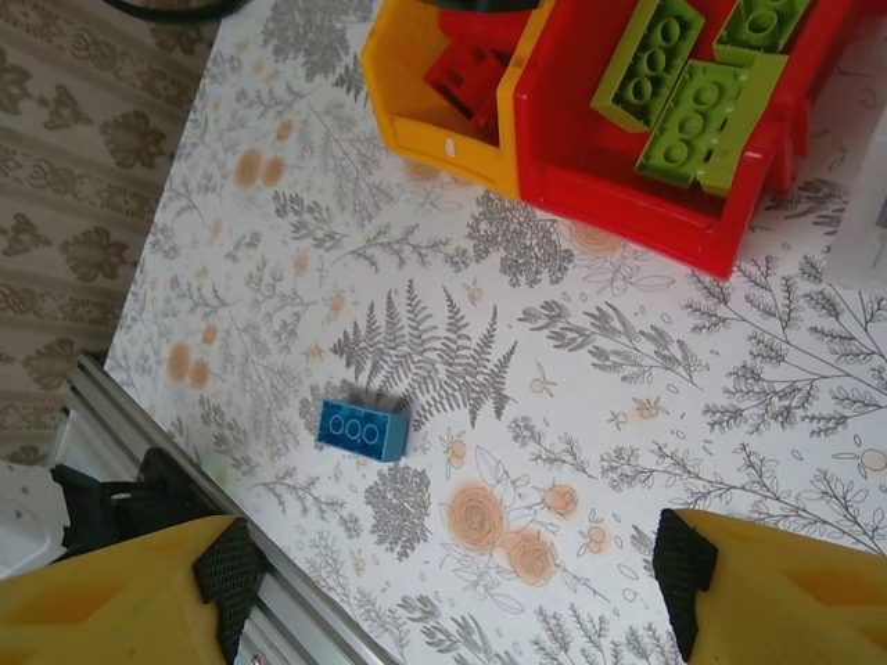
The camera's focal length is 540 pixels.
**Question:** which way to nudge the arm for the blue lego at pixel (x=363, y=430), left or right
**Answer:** Compared with the jaws, the blue lego at pixel (x=363, y=430) is off to the left.

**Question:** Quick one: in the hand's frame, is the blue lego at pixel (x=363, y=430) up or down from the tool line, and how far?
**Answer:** The gripper's vertical error to the blue lego at pixel (x=363, y=430), expressed in its own frame, is 14.0 cm down.

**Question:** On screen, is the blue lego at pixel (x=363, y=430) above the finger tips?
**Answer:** Yes.

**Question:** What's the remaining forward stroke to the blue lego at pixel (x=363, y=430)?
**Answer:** Only counting the approach direction, the blue lego at pixel (x=363, y=430) is forward of the fingertip plane by 23.1 cm.

